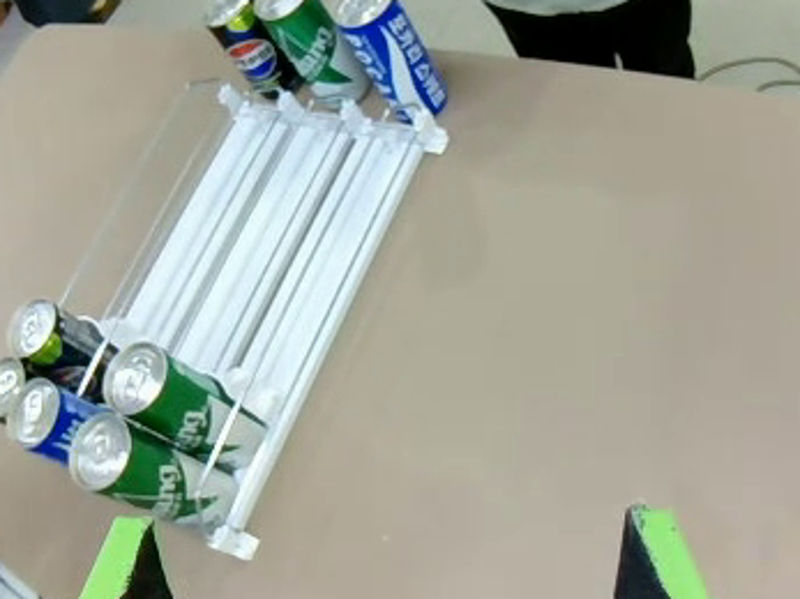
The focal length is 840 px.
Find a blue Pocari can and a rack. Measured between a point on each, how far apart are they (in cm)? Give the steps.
Blue Pocari can: pixel (372, 17), depth ≈ 62.3 cm
Rack: pixel (284, 190), depth ≈ 73.9 cm
Offset in the image plane ≈ 14.8 cm
Depth offset = 73.9 − 62.3 = 11.6 cm
Straight-line distance = √(offset in the image plane² + depth offset²) = √(14.8² + 11.6²) = 18.8 cm
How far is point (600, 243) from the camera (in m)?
0.61
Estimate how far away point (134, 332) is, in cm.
72.6
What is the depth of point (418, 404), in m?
0.60
